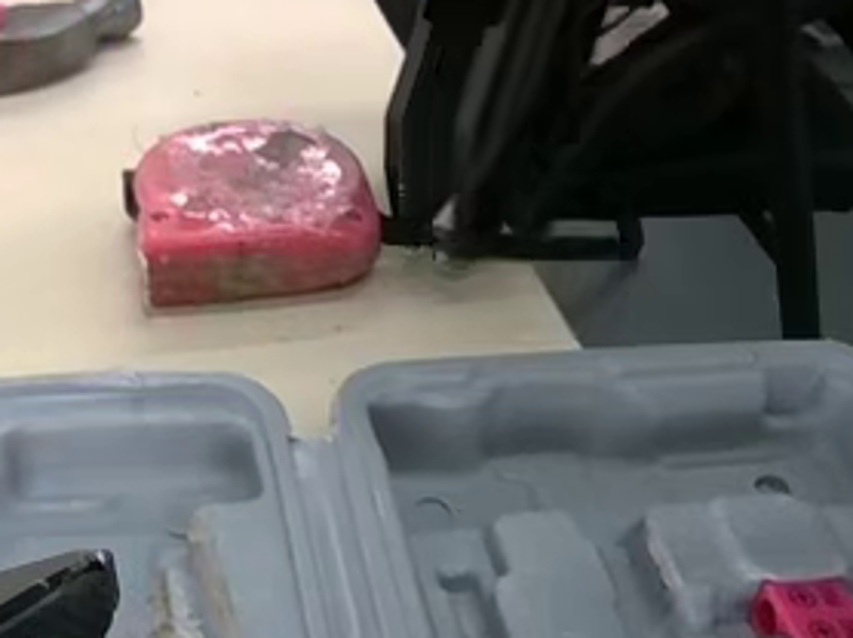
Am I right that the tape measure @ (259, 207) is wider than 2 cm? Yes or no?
yes

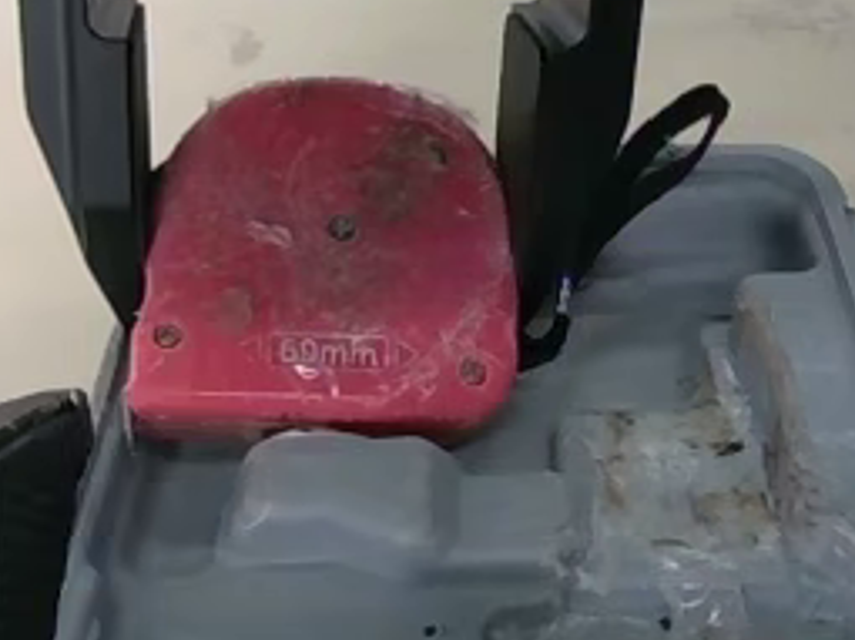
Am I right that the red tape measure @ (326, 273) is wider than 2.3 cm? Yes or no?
yes

